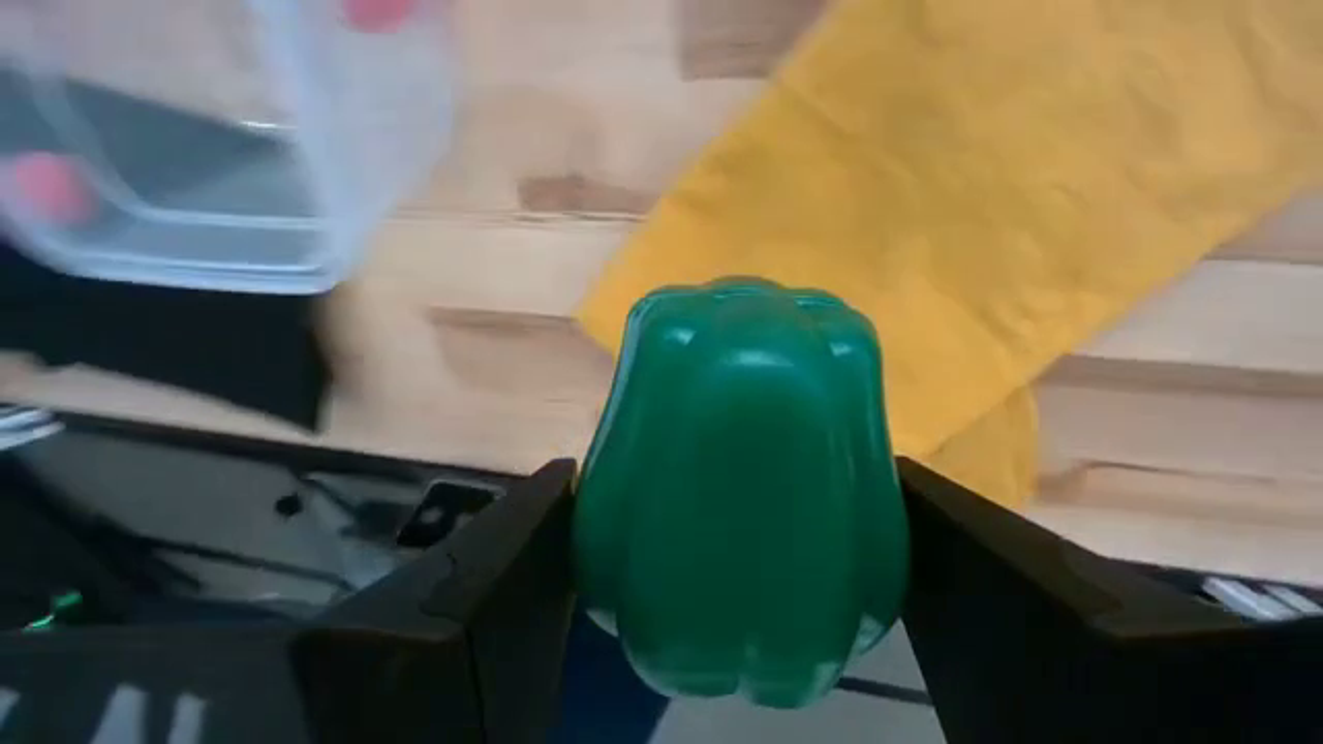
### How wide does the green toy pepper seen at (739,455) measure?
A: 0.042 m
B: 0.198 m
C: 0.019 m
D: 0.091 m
A

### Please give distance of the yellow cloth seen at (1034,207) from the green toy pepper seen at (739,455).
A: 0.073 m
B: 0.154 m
B

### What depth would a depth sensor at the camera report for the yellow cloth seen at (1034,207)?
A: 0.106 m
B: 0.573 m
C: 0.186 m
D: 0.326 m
C

